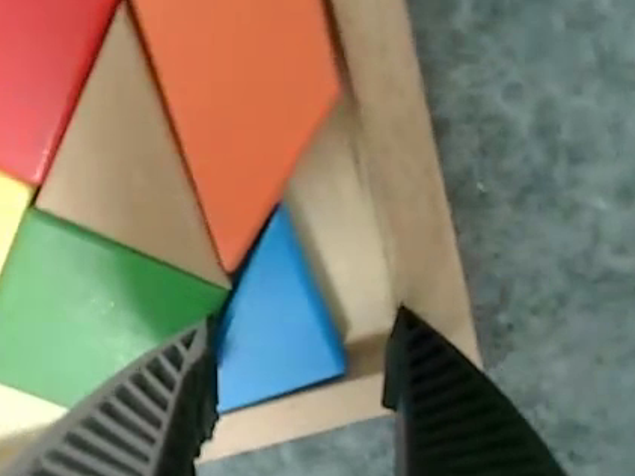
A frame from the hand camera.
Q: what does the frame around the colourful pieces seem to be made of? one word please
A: wood
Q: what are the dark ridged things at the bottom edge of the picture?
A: they look like the fingers of a gripper.
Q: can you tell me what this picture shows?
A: a gripper is reaching over a tray of brightly coloured puzzle pieces lying on a mottled grey surface.
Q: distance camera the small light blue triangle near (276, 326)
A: roughly 12.0 cm
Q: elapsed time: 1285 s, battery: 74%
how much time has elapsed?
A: 1285 seconds have elapsed.
